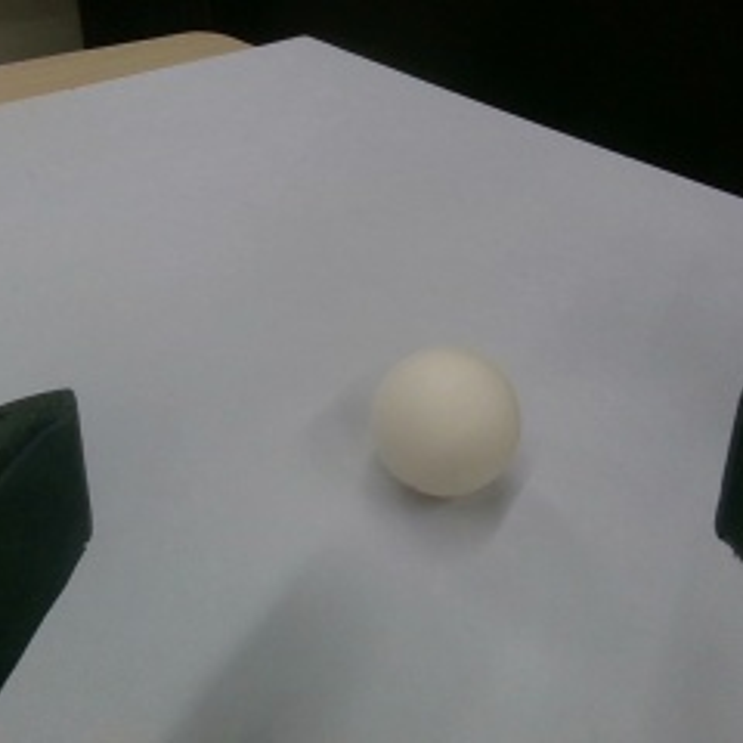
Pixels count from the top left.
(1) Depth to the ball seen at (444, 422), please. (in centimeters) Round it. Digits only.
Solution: 17
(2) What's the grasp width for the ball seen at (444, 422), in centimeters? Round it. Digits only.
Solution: 4
